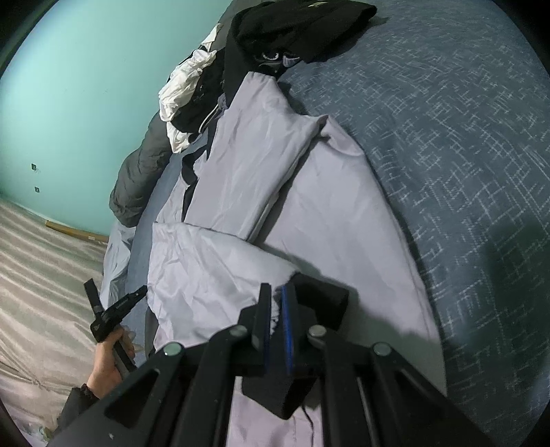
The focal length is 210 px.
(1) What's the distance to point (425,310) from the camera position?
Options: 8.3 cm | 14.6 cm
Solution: 8.3 cm
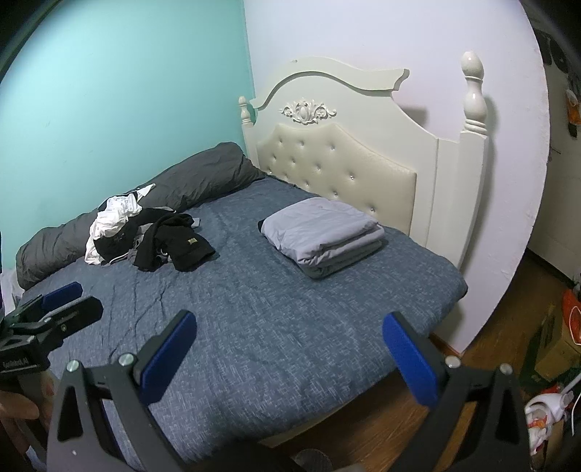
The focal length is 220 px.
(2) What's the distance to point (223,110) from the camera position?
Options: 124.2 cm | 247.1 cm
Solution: 124.2 cm
